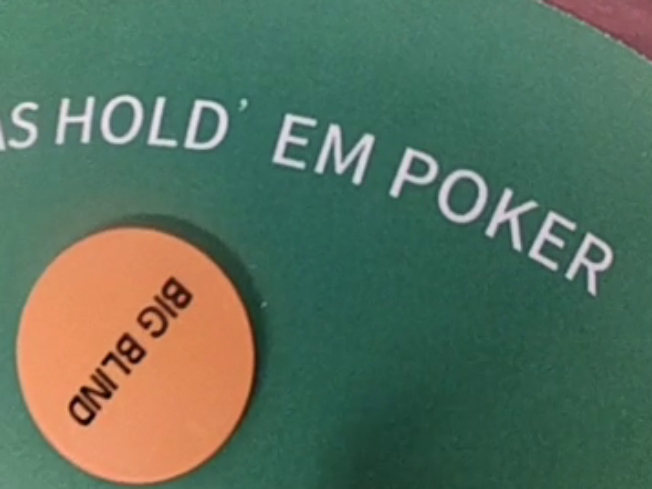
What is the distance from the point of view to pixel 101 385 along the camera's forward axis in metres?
0.11

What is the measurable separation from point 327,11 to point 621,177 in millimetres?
71

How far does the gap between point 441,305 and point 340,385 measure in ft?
0.08

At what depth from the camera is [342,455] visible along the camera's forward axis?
112 mm

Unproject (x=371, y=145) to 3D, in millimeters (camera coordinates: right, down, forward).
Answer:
(9, -20, 121)

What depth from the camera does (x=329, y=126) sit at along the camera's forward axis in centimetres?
12.2

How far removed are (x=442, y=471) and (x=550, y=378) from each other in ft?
0.09

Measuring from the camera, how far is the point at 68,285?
117 mm

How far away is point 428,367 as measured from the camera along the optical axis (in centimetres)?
11.4

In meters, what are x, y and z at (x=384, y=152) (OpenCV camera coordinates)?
(0.011, -0.018, 0.120)

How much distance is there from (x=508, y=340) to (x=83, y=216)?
0.09 meters

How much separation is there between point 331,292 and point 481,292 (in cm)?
2.9

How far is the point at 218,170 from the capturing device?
121 millimetres

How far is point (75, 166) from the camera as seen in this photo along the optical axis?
0.12 metres

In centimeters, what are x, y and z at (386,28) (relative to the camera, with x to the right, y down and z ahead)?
(1.2, -4.5, 12.4)

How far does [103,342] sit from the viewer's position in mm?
115

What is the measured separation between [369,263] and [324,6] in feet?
0.18

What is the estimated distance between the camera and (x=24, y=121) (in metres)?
0.12
